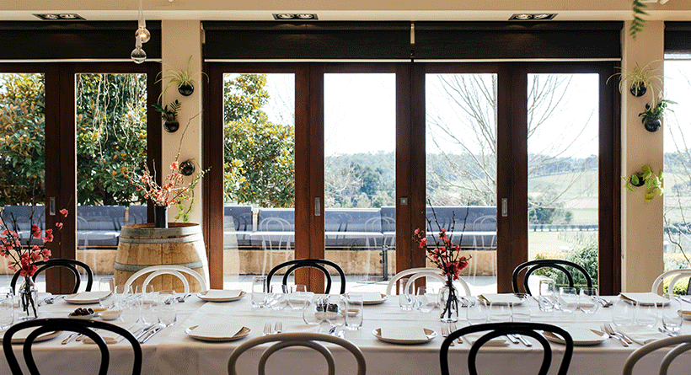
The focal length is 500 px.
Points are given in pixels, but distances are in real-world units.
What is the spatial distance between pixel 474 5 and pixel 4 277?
452 centimetres

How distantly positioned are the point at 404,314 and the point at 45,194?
3.46 metres

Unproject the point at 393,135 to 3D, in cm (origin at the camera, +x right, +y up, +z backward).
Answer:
(40, 44, -421)

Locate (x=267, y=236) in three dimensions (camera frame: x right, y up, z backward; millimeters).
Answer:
(-666, -417, -4266)

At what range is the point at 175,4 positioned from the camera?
381 cm

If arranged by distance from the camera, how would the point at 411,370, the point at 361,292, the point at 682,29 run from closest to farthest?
the point at 411,370
the point at 361,292
the point at 682,29

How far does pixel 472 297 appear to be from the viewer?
2537 mm

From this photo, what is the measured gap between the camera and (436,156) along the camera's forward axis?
4.21 m

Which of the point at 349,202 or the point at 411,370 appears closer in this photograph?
the point at 411,370

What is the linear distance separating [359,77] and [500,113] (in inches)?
47.8

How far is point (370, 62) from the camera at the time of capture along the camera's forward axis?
4176 mm

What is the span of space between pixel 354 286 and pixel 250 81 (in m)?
1.94

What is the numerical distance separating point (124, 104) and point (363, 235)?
7.60 ft

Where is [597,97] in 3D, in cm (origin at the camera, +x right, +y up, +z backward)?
(211, 75, -417)

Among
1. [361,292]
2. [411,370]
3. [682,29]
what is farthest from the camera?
[682,29]

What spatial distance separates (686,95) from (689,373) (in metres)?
3.14

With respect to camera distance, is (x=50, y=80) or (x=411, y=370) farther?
(x=50, y=80)

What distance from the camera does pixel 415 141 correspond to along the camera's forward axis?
4172 millimetres

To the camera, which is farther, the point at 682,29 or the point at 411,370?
the point at 682,29

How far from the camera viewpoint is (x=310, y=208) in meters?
4.19

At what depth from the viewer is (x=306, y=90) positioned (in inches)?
165

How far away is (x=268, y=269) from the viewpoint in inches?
169

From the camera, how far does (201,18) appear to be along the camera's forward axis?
401cm
